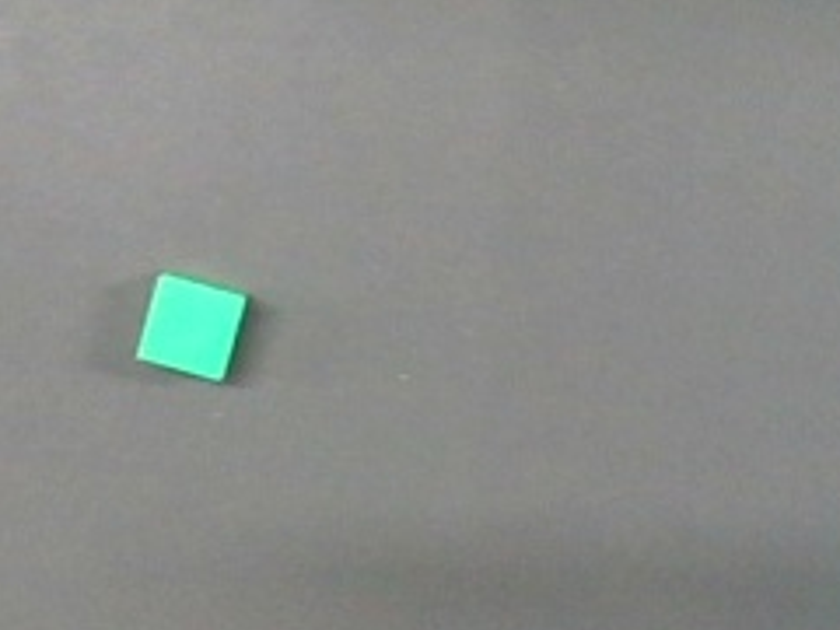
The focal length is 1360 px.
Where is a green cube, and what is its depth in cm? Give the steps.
Pixel: (194, 327)
Edge pixels: (146, 314), (243, 341)
Apparent size = √((243 − 146)² + (341 − 314)²) = 101 px
Real size ≈ 4.2 cm
Distance from the camera = focal length × real size / apparent size = 1360 × 4.2 / 101 = 56.6 cm
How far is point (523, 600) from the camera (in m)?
0.595
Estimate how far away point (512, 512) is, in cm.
58.8
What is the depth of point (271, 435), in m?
0.583
